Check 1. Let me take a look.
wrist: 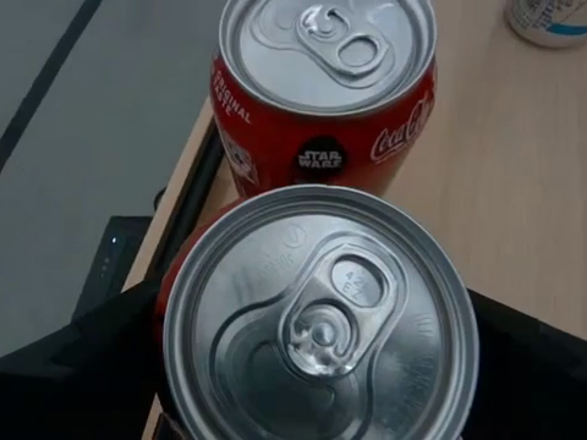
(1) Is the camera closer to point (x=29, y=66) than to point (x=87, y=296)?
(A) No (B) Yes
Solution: A
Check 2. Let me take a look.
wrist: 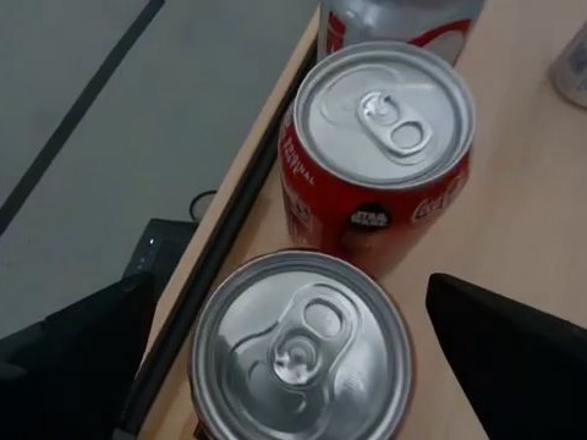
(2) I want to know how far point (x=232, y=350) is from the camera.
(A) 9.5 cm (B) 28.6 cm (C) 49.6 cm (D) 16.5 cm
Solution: A
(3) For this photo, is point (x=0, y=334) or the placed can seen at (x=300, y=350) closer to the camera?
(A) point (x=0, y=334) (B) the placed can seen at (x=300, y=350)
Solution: B
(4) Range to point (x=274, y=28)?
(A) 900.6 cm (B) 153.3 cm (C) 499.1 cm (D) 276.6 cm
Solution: B
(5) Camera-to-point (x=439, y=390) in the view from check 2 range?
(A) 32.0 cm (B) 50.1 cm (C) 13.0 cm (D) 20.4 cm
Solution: D
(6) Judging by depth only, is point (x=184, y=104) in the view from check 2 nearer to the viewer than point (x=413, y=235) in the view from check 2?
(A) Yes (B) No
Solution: B
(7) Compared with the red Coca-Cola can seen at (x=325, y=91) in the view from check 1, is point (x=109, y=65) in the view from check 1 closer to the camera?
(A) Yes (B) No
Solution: B
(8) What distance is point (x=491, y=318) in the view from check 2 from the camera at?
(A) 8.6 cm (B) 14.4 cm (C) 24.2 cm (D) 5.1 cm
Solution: A
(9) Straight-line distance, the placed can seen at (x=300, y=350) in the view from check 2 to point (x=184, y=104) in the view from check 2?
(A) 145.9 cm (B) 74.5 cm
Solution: A
